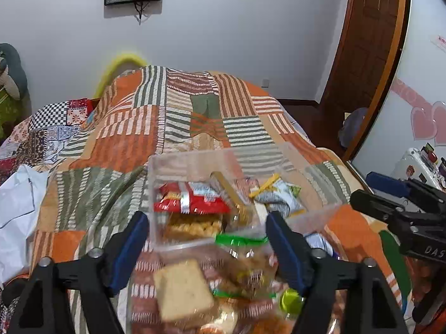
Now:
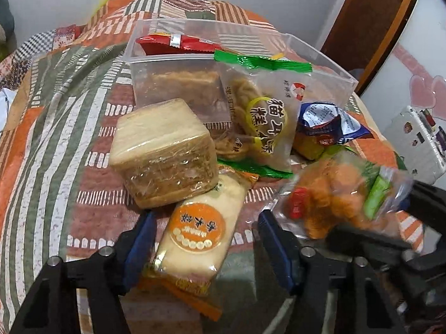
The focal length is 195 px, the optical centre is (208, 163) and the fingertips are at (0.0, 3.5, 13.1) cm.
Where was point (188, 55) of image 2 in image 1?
[197, 242]
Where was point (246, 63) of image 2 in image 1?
[239, 243]
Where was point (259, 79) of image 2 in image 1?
[247, 257]
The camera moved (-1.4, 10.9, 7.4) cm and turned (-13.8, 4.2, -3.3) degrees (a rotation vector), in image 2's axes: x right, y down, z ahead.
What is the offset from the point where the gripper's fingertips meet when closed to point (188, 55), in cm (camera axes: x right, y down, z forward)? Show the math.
Match in image 1: (197, 242)
Lens distortion: too large to triangulate
Estimated depth ≈ 12.3 cm
Right of the camera ≈ -1.4 cm
Down from the camera ≈ -7.7 cm
Offset = (right, down, depth) − fingertips = (-1.4, -7.7, 12.3) − (0.0, 3.5, 13.1) = (-1.4, -11.2, -0.8) cm
Between the fingers? no
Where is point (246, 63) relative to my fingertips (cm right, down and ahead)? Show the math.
Match in image 1: (239, 243)
Lens distortion: too large to triangulate
Estimated depth ≈ 12.4 cm
Right of the camera ≈ 2.7 cm
Down from the camera ≈ -7.1 cm
Offset = (right, down, depth) − fingertips = (2.7, -7.1, 12.4) − (0.0, 3.5, 13.1) = (2.7, -10.6, -0.7) cm
Between the fingers? no
